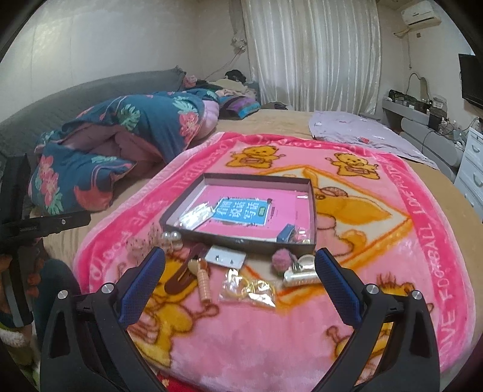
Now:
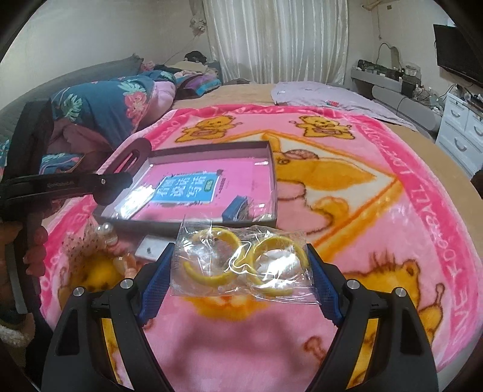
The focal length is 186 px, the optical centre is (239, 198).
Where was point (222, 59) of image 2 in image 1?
[261, 80]
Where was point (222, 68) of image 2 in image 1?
[261, 90]
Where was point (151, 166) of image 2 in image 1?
[207, 186]
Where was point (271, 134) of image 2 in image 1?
[310, 170]
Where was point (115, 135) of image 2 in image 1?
[169, 150]
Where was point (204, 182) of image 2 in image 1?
[258, 208]
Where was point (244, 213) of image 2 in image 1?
[292, 237]
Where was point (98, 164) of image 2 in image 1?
[148, 173]
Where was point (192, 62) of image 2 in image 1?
[232, 80]
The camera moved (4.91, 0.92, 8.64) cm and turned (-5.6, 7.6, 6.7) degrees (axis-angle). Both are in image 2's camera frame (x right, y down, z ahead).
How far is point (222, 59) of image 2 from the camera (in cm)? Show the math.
In image 1: (261, 80)
Lens distortion: too large to triangulate
Depth ≈ 209.1 cm
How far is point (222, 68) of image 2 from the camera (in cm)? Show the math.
In image 1: (261, 90)
Lens distortion: too large to triangulate
Depth ≈ 218.4 cm
